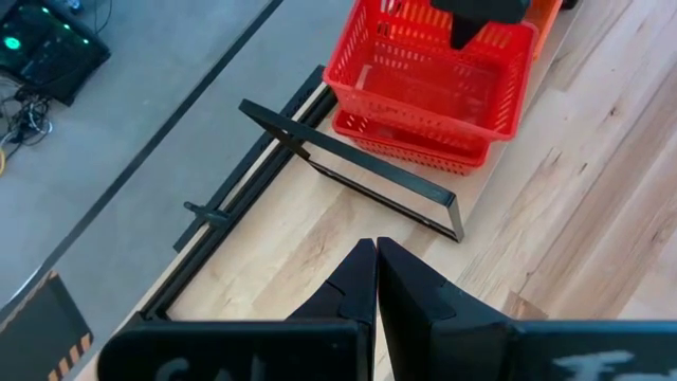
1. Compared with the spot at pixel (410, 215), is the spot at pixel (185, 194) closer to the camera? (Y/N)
N.
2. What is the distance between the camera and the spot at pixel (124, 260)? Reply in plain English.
About 1.62m from the camera.
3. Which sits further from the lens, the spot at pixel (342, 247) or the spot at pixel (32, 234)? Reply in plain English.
The more distant is the spot at pixel (32, 234).
